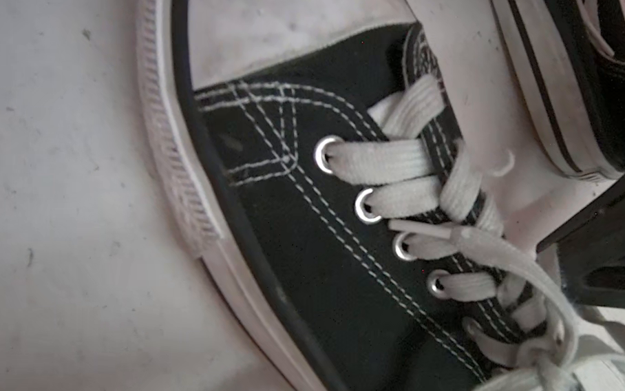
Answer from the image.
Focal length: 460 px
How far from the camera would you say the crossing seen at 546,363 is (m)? 0.122 m.
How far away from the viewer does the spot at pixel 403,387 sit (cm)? 12.5 cm.
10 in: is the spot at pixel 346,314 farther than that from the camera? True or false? False.
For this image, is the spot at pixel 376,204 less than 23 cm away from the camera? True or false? True.
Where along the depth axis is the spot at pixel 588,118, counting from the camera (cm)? 17.8 cm.
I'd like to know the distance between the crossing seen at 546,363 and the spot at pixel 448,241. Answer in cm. 4.5 cm.
